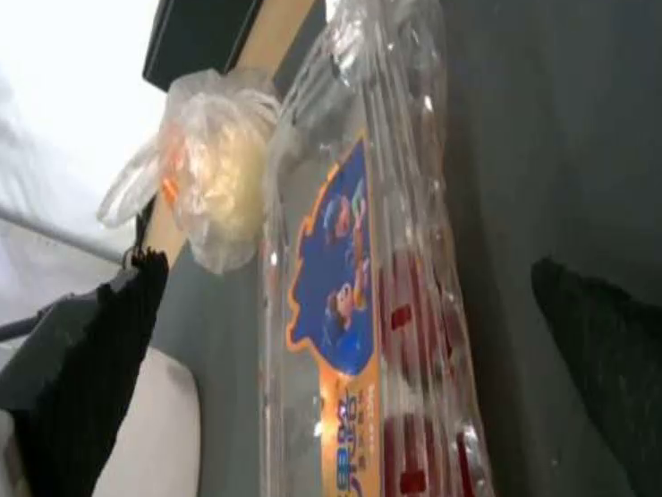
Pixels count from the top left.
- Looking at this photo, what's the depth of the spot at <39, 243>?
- That's 34.9 inches.
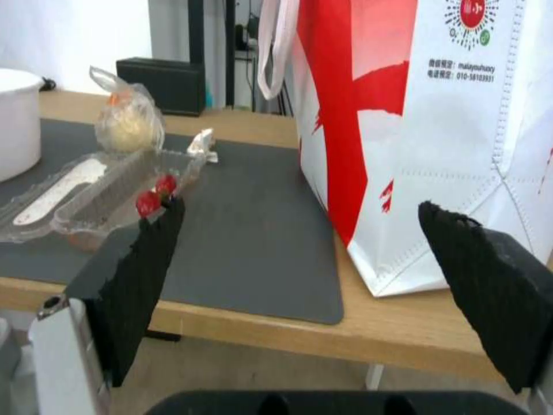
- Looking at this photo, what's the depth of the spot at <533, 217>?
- That's 10.4 inches.
